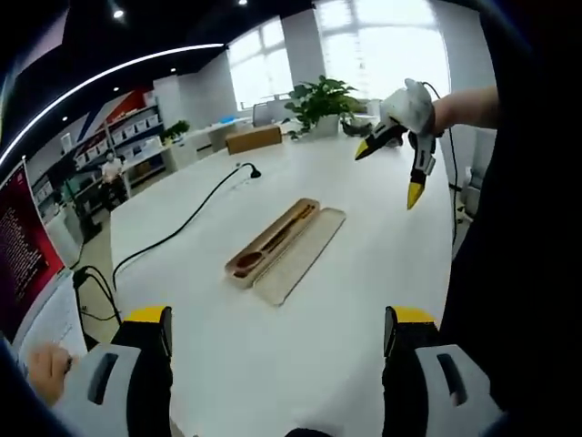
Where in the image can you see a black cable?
(174,232)

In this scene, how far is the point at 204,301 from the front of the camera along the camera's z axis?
270 millimetres

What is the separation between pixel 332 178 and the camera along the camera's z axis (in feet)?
1.796

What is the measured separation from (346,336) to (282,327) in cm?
8.5

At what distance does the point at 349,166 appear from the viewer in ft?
2.005

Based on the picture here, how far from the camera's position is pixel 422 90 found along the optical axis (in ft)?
0.547

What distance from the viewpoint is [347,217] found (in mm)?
394

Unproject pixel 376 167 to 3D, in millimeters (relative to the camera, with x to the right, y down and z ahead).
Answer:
(313, -181, 585)

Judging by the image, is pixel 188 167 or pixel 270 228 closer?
pixel 270 228

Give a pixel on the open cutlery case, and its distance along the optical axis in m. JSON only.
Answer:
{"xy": [305, 211], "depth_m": 0.412}

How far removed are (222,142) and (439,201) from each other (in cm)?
332.0

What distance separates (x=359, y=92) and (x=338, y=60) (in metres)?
0.569

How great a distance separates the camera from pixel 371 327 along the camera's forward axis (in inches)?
7.96

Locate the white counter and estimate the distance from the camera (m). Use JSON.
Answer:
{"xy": [273, 364], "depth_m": 0.184}

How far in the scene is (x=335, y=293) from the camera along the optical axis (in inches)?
10.06

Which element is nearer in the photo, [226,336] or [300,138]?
[226,336]

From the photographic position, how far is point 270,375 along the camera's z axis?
172 millimetres

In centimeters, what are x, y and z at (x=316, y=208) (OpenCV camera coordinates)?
(6.9, -2.7, 41.2)

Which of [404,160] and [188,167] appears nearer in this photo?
[404,160]

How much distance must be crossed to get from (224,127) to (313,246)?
319.3cm
